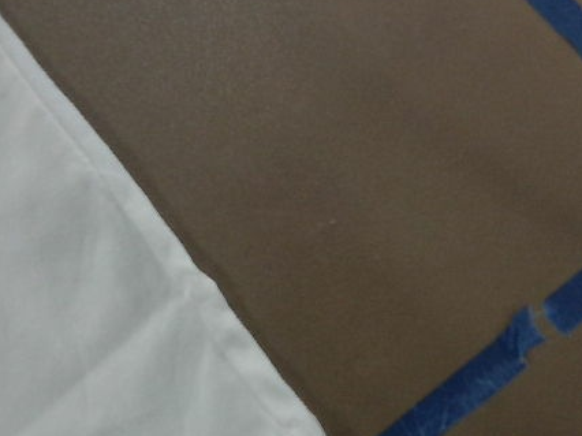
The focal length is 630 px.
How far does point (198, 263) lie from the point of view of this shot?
About 0.174 m.
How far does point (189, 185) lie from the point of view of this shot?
About 0.178 m.
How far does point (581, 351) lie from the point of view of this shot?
About 0.158 m.
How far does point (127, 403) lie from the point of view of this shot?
About 0.167 m.
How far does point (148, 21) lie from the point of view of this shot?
About 0.189 m.
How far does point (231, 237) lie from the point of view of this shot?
About 0.174 m.
